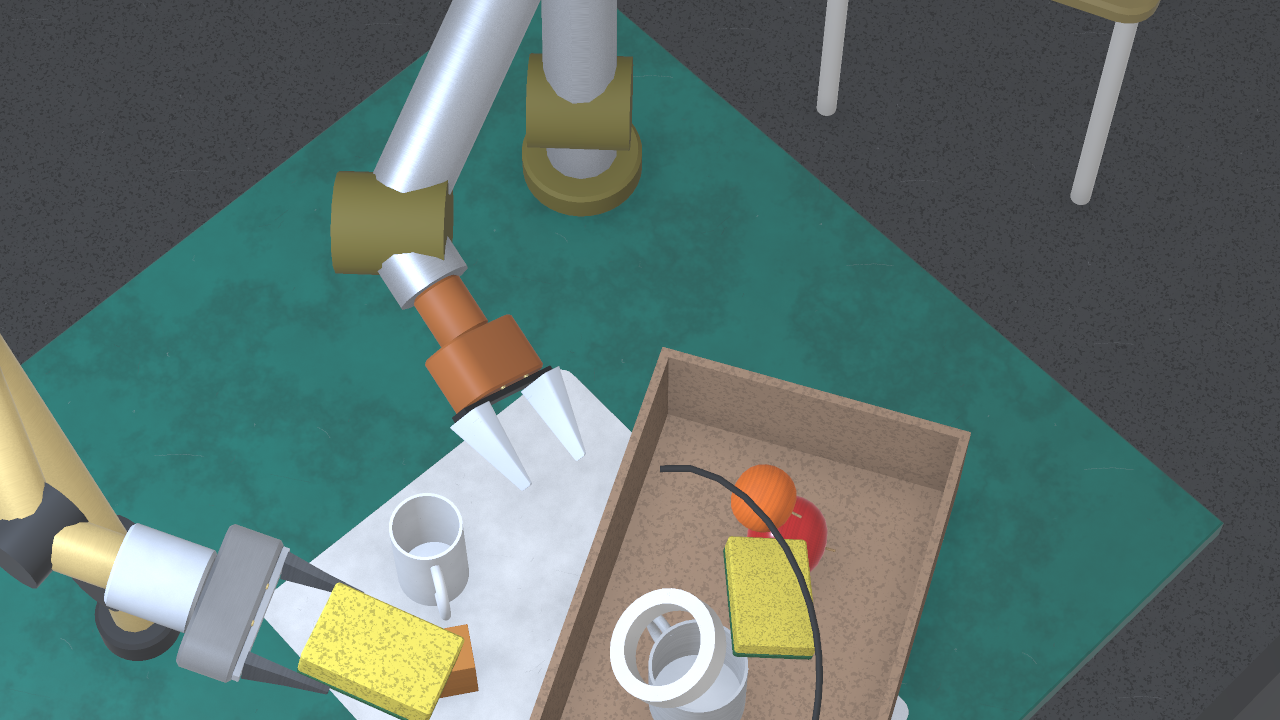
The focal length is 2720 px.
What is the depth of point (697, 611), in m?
2.424
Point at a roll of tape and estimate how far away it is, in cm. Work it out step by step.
Position in the image: (632, 634)
Edge pixels: (637, 697), (698, 599)
Size in the image = sqrt((698 - 637)^2 + (697 - 599)^2) = 115 px
Real size ≈ 10.3 cm
Depth = focal length * real size / size in the image = 2720 * 10.3 / 115 = 243.6 cm
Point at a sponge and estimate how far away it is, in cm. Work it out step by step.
Position in the image: (380, 654)
Edge pixels: (315, 626), (445, 684)
Size in the image = sqrt((445 - 315)^2 + (684 - 626)^2) = 142 px
Real size ≈ 11.2 cm
Depth = focal length * real size / size in the image = 2720 * 11.2 / 142 = 214.5 cm
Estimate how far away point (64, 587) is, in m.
2.582
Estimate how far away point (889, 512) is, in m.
2.615
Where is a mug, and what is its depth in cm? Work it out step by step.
Position in the image: (429, 550)
Edge pixels: (421, 493), (437, 606)
Size in the image = sqrt((437 - 421)^2 + (606 - 493)^2) = 114 px
Real size ≈ 11.1 cm
Depth = focal length * real size / size in the image = 2720 * 11.1 / 114 = 264.8 cm
